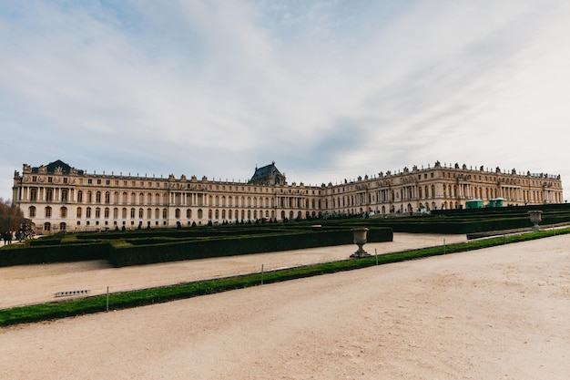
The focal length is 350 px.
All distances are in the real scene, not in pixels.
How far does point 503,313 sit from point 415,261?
24.8 ft

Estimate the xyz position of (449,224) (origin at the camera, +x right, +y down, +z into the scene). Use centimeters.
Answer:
(1260, 265, 2709)

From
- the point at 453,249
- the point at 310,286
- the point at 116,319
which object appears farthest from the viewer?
the point at 453,249

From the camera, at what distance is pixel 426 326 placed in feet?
22.2

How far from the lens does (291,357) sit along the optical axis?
564 centimetres

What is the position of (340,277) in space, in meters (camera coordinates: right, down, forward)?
(1.93, 3.01, 12.19)

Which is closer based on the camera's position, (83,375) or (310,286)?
(83,375)

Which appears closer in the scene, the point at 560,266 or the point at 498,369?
the point at 498,369

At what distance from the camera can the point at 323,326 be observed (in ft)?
23.1

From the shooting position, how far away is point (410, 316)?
7418 mm

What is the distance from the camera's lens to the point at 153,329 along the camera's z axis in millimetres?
7453

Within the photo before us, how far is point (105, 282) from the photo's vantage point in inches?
523

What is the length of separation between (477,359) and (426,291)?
13.8 feet

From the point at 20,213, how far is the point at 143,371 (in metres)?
68.6

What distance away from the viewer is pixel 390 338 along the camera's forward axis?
6.26 m

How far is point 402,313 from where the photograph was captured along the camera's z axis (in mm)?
7684

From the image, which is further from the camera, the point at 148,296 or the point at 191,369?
the point at 148,296

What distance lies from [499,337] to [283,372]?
3870 mm

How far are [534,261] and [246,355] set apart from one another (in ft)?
38.3

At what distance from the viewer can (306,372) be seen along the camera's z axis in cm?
507

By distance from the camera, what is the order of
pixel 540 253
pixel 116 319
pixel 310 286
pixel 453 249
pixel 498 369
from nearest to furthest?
1. pixel 498 369
2. pixel 116 319
3. pixel 310 286
4. pixel 540 253
5. pixel 453 249

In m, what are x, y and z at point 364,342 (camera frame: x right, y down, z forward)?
(1.39, 2.64, 6.14)

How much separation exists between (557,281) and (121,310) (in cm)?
1184
